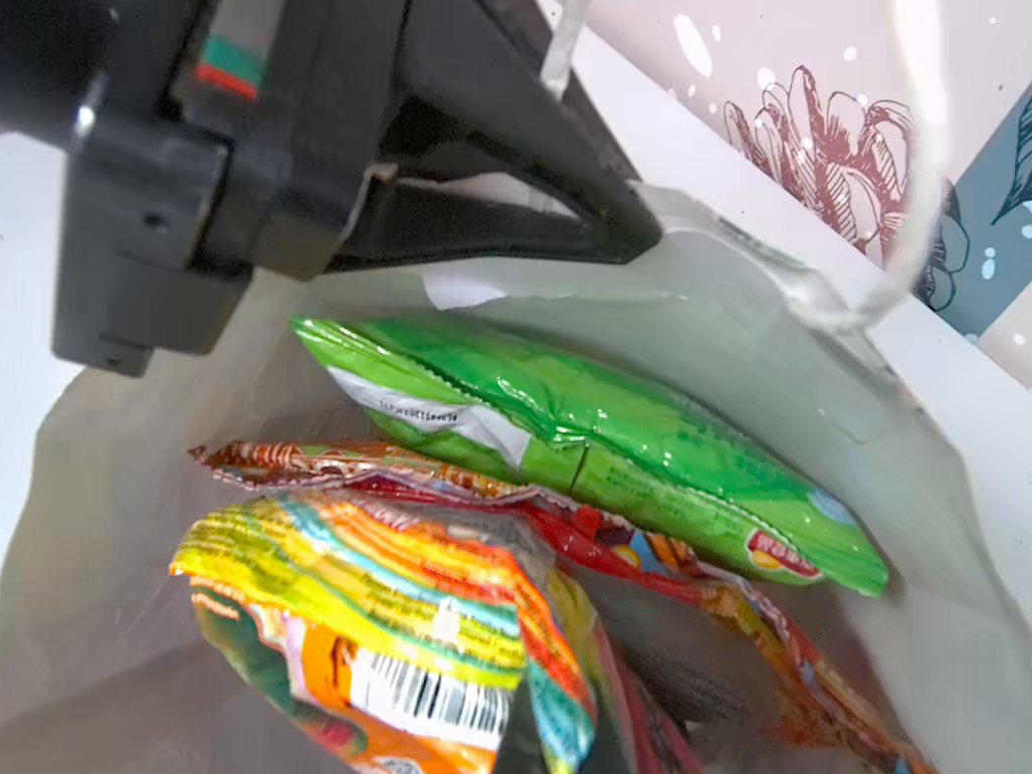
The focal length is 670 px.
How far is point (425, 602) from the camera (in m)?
0.108
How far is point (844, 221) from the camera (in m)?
0.623
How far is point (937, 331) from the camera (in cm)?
56.0
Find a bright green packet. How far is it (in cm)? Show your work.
Pixel: (505, 405)
Opposite edges: (572, 496), (620, 371)
Size in pixels = √((620 − 572)² + (496 − 371)²) = 134 px
True size ≈ 3.6 cm
Distance = focal length × true size / size in pixels = 670 × 3.6 / 134 = 18.0 cm
